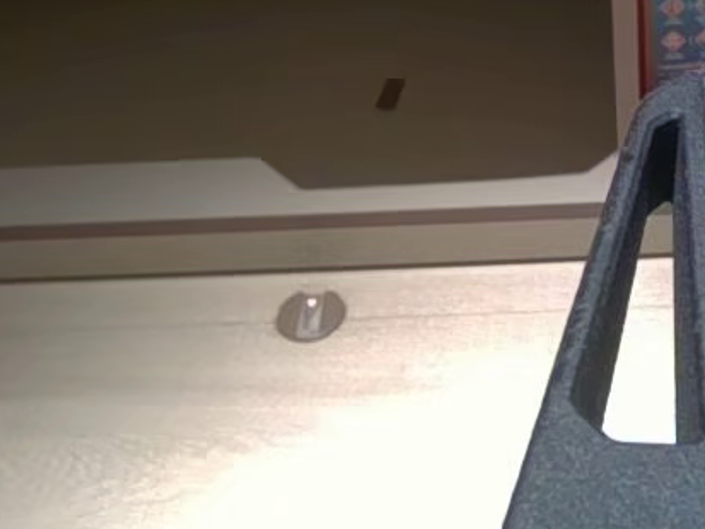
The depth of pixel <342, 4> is 1147 millimeters.
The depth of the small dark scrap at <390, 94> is 1048 millimeters.
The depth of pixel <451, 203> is 948 millimeters.
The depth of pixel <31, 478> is 946 millimeters.
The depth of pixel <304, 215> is 976 millimeters.
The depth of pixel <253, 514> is 875 millimeters.
